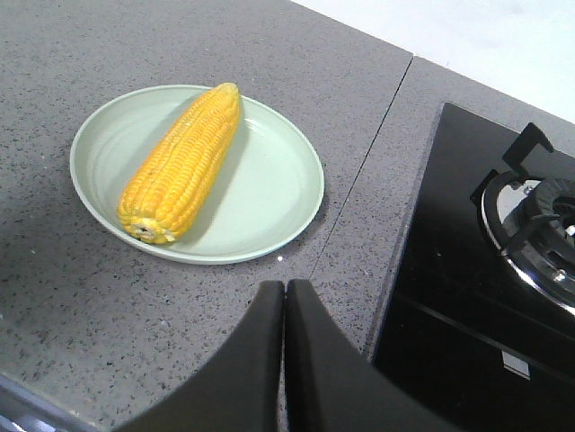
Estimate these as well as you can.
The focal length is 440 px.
breadth of the plain yellow corn cob (millimetres) = 48
measured depth of the plain yellow corn cob (millimetres) = 296
range the plain yellow corn cob at (163, 198) to the stove at (478, 337) (millimetres) = 244
the stove camera depth (millimetres) = 324
